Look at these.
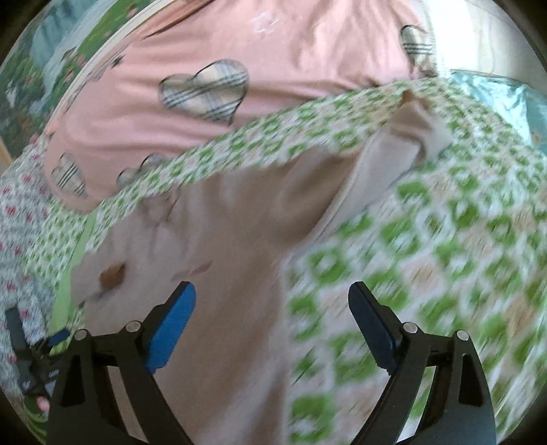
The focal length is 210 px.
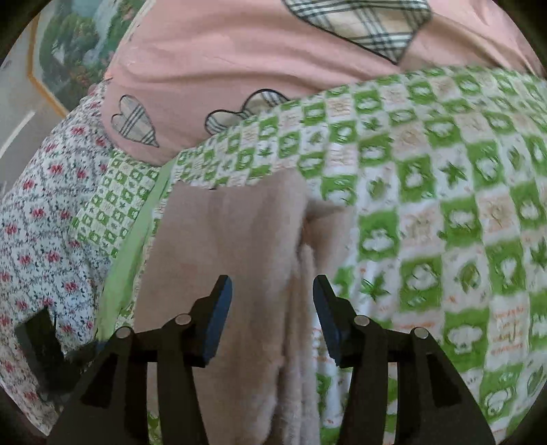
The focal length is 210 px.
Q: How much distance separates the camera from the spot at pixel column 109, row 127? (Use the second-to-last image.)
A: About 39.1 cm.
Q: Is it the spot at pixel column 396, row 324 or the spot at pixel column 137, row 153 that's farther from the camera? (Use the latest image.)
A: Looks like the spot at pixel column 137, row 153.
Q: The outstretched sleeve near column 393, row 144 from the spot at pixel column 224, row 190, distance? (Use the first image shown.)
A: The distance is about 25.4 cm.
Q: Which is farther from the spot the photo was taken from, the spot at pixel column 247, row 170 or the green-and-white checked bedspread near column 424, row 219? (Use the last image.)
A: The spot at pixel column 247, row 170 is further away.
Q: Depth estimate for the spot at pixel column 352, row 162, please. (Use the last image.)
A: It's roughly 21.3 cm from the lens.
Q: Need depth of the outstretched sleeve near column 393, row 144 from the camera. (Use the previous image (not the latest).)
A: I'd estimate 21.1 cm.
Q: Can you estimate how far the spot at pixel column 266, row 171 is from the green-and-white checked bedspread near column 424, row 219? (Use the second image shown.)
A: About 21.3 cm apart.
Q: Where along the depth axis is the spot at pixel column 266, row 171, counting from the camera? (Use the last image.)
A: The spot at pixel column 266, row 171 sits about 29.2 cm away.
